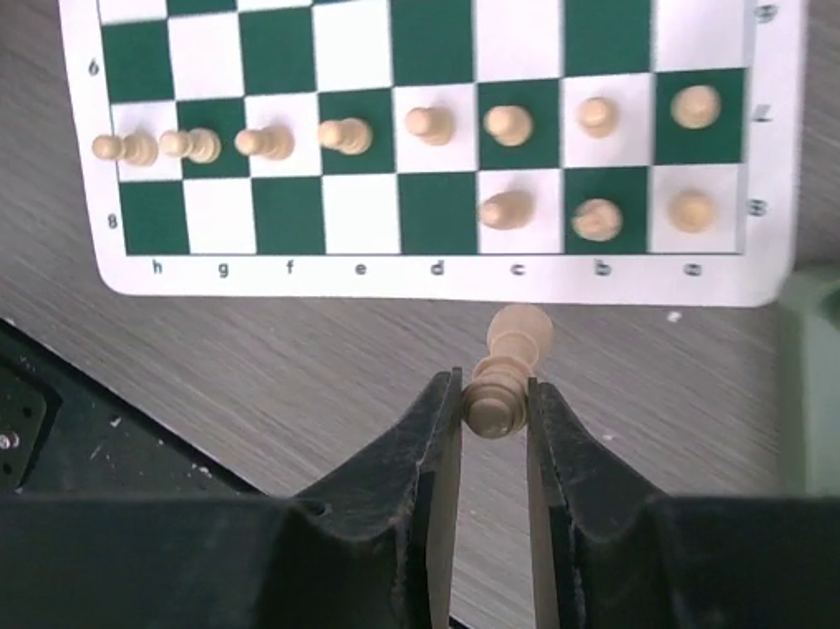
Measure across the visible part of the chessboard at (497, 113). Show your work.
True size ≈ 33.5 cm
Endpoints: (75, 113), (801, 113)
Apparent size = 801 - 75 = 726 px
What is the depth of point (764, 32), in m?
0.249
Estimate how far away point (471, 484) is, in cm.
31.4
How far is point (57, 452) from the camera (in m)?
0.360
